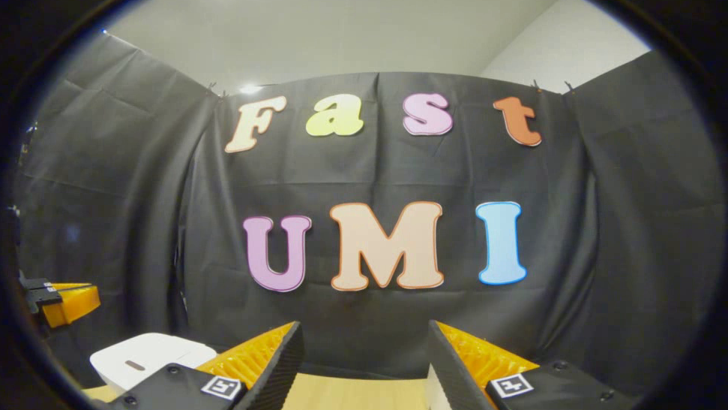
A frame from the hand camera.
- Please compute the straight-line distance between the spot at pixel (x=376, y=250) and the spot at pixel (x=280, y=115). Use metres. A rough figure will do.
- 0.74 metres
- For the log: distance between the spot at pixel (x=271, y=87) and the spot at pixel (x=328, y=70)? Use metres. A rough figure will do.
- 1.52 metres
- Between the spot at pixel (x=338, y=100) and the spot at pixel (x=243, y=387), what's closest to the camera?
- the spot at pixel (x=243, y=387)
